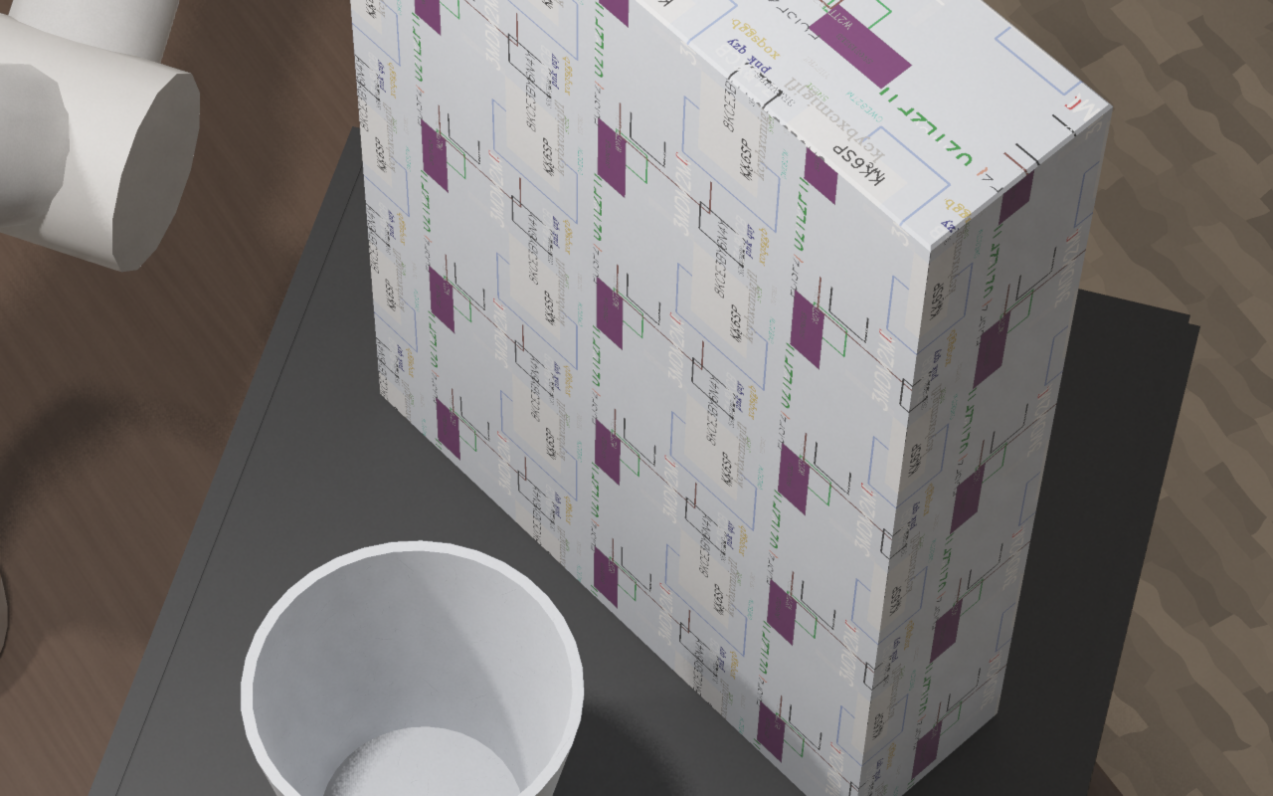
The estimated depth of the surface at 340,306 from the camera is 1.198 m.
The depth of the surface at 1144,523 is 1.160 m.
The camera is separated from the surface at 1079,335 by 1.196 m.
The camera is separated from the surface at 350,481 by 1.165 m.
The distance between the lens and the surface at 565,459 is 1.098 m.
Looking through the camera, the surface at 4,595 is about 1.469 m away.
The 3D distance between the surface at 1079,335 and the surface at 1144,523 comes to 0.068 m.
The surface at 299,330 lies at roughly 1.193 m from the camera.
